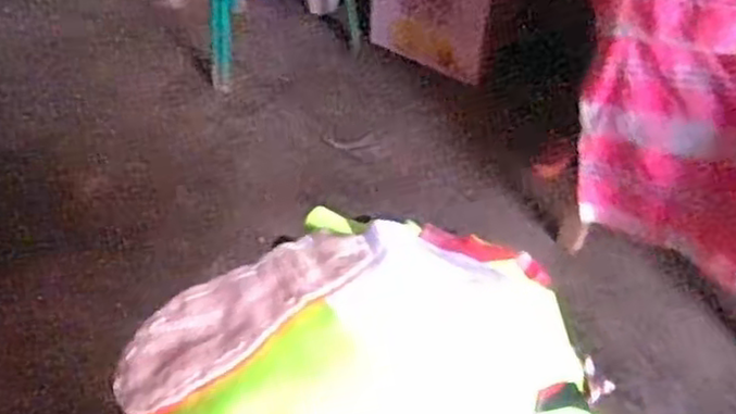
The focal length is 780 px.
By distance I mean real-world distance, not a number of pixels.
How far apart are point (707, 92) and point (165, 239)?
103.3 centimetres

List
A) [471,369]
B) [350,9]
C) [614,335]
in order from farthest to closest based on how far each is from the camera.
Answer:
[350,9] > [614,335] > [471,369]

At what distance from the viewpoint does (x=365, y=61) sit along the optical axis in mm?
1751

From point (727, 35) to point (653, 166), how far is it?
213 millimetres

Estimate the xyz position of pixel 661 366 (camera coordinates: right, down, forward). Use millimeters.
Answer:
(420, 232, 1146)

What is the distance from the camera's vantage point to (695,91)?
1.003 m

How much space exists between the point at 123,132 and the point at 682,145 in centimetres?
107.7

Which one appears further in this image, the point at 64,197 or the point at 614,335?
the point at 64,197

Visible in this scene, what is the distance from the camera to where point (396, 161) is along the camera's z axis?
1.605 metres

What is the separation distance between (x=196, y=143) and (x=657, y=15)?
0.941 metres

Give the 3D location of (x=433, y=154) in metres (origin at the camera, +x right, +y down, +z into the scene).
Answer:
(0.128, -0.104, 1.589)

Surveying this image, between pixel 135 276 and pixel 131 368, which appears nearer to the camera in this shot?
pixel 131 368

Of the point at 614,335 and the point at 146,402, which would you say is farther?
the point at 614,335

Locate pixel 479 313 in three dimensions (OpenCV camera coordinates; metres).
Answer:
(0.083, 0.081, 0.594)

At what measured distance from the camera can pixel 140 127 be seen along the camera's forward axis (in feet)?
5.219

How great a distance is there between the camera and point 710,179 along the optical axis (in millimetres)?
1032

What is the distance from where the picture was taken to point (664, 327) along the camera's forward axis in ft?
3.849

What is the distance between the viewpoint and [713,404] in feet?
3.672

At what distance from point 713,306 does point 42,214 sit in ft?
4.069

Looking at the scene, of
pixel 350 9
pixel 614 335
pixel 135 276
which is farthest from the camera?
pixel 350 9

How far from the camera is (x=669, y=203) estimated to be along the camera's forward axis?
3.585 feet

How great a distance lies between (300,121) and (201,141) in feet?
0.710

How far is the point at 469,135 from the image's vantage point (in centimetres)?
158.0
